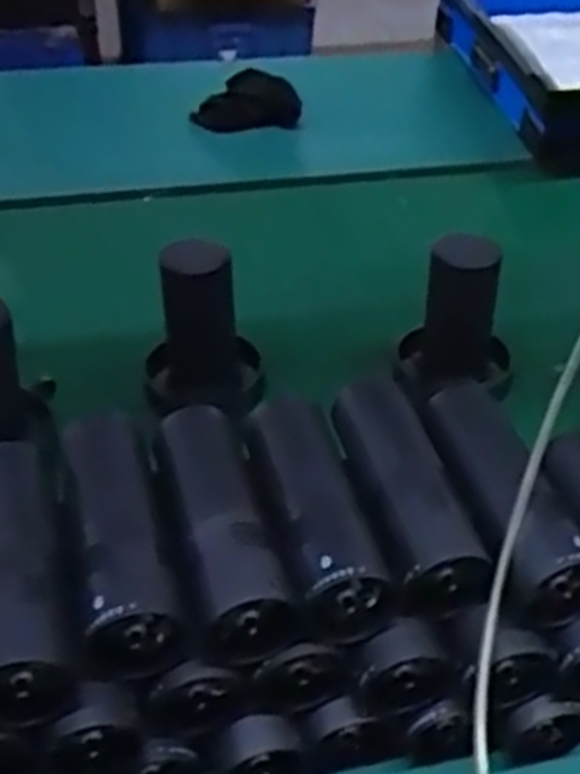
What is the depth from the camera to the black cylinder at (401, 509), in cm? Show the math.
Edges: (361, 379), (459, 606)
True size across the view ≈ 15.2 cm
Size in the image = sqrt((459 - 361)^2 + (606 - 379)^2) = 247 px
Focal length ≈ 990 px
Depth = focal length * true size / size in the image = 990 * 15.2 / 247 = 60.9 cm
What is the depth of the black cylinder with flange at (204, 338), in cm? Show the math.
Edges: (202, 239), (202, 404)
True size across the view ≈ 12.6 cm
Size in the image = 404 - 239 = 165 px
Depth = focal length * true size / size in the image = 990 * 12.6 / 165 = 75.6 cm
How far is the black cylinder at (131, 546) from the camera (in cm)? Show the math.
Edges: (94, 415), (146, 676)
True size across the view ≈ 15.3 cm
Size in the image = sqrt((146 - 94)^2 + (676 - 415)^2) = 266 px
Depth = focal length * true size / size in the image = 990 * 15.3 / 266 = 56.9 cm
